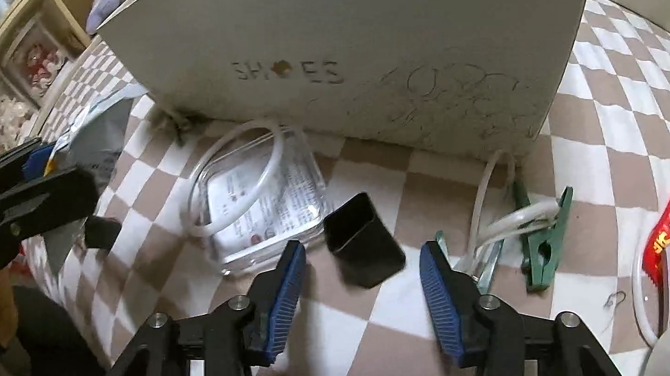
**Question:** Which way, left or right in the camera's view, would the small black rectangular cap near [364, 245] move if kicked on the side turned toward the green clothespin?
**Answer:** left

**Question:** Tap the green clothespin on its left side, camera view. Does the green clothespin end up closer or farther, relative to the small black rectangular cap near [364, 245]?
**Answer:** farther

